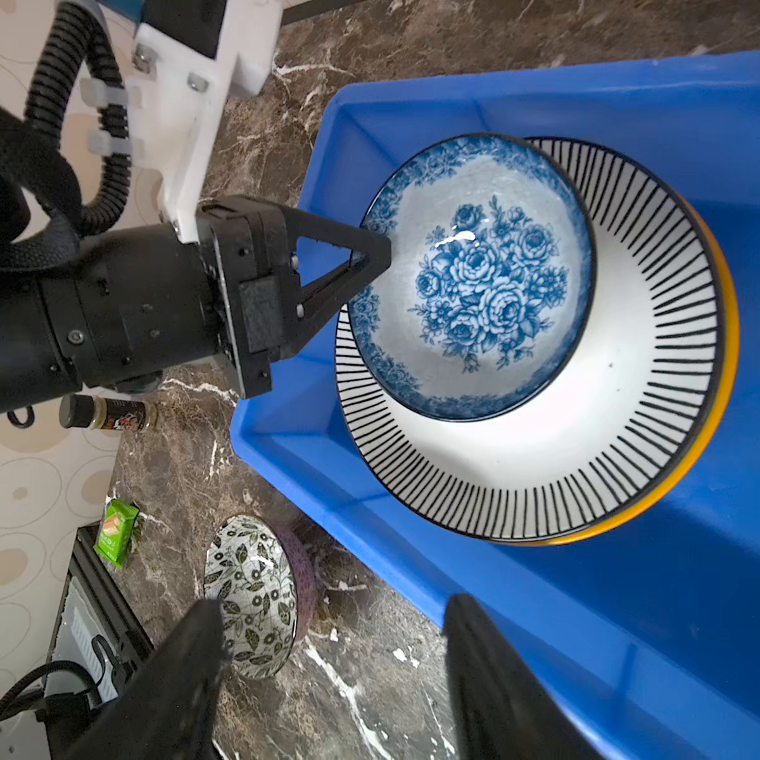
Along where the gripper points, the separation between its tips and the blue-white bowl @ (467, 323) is 14.7 cm.
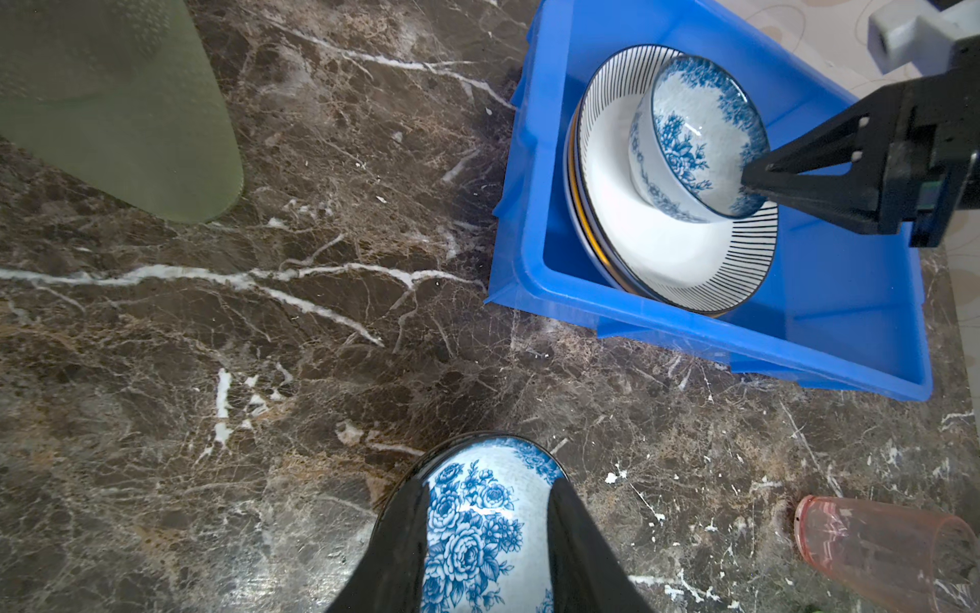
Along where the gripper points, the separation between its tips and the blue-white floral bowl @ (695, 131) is 25.1 cm.
